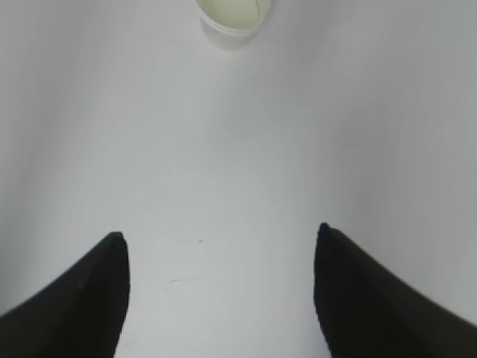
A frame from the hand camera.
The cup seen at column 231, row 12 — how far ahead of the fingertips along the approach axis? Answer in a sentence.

The approach depth from the fingertips to the cup seen at column 231, row 12 is about 32.0 centimeters.

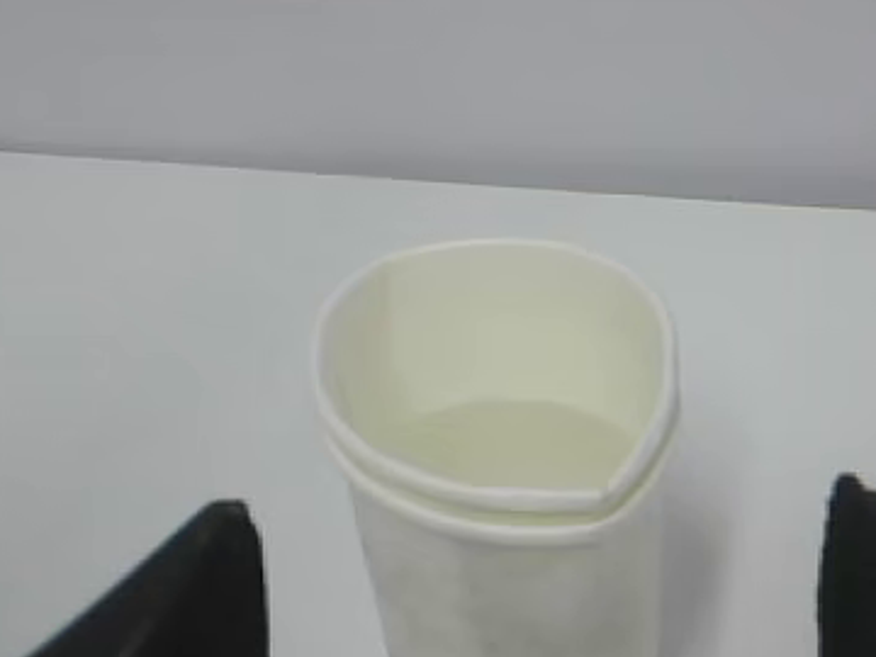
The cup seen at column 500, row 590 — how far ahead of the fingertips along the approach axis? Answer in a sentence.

The approach depth from the fingertips to the cup seen at column 500, row 590 is about 5.8 centimeters.

